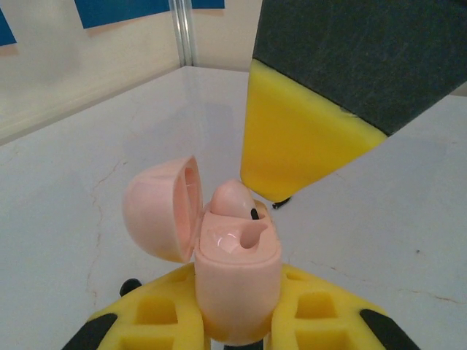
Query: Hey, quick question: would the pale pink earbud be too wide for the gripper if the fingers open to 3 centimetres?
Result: No.
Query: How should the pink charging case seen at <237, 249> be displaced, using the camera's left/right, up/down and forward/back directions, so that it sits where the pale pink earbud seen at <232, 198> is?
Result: 0.1 centimetres left, 1.1 centimetres up, 1.5 centimetres forward.
